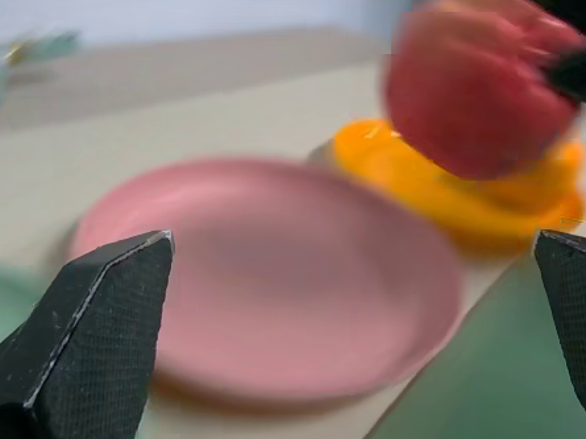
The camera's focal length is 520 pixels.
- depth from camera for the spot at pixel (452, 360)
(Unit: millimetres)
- approx. 237 mm
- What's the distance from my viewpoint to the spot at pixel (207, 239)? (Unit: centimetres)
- approx. 29 cm
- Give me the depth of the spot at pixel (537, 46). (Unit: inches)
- approx. 7 in
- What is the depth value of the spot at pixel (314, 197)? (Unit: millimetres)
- approx. 342 mm
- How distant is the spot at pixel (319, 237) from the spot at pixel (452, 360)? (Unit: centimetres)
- approx. 11 cm
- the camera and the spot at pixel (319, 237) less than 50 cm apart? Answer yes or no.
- yes
